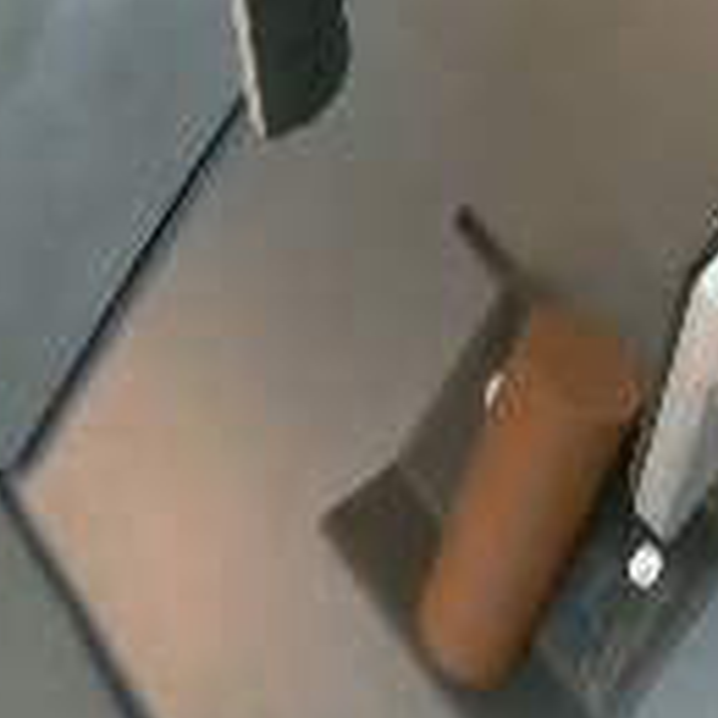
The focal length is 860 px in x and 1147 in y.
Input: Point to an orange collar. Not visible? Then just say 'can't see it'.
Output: can't see it
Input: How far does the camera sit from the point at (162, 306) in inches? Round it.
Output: 17 inches
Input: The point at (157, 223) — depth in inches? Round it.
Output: 17 inches
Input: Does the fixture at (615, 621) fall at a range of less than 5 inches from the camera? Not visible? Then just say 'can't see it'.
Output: no
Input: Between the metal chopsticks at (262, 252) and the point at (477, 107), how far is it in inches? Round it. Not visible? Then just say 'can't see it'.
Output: can't see it
